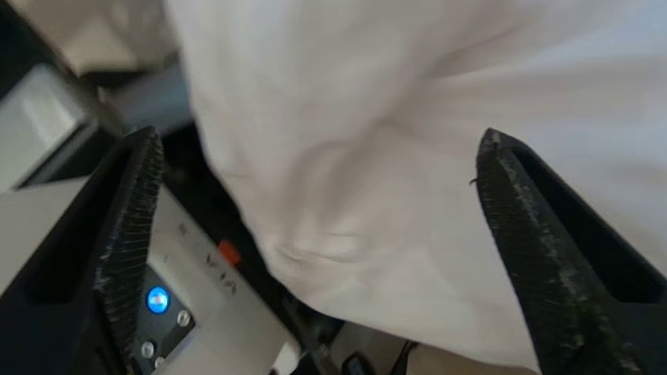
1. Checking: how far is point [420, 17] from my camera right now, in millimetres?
It's about 210 millimeters away.
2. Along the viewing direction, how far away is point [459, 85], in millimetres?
Estimated at 241 millimeters.
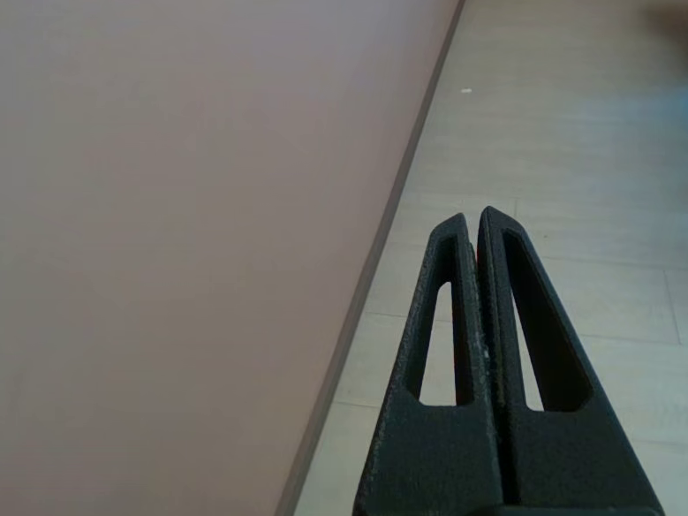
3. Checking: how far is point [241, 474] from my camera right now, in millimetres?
It's about 644 millimeters away.
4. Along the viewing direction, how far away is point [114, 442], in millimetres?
Estimated at 434 millimeters.
